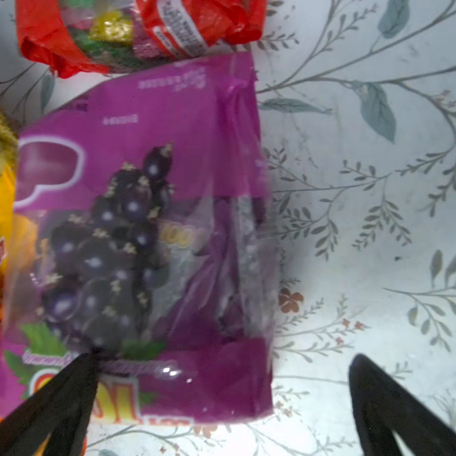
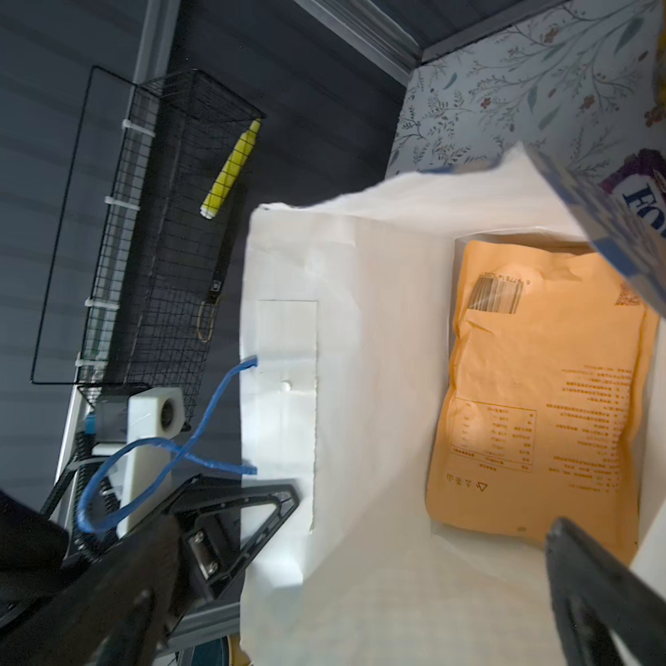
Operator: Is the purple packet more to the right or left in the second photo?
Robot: Right
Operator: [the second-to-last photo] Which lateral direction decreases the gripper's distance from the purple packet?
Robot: Left
